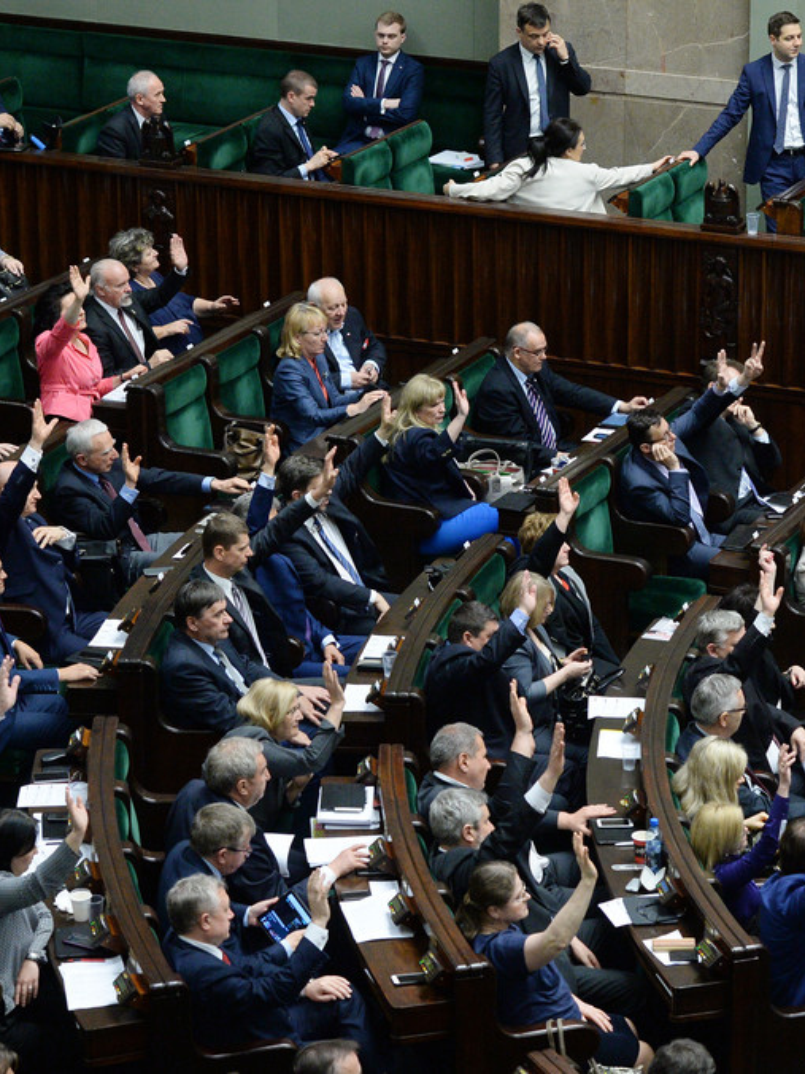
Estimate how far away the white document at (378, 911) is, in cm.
1181.2
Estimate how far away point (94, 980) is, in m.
11.31
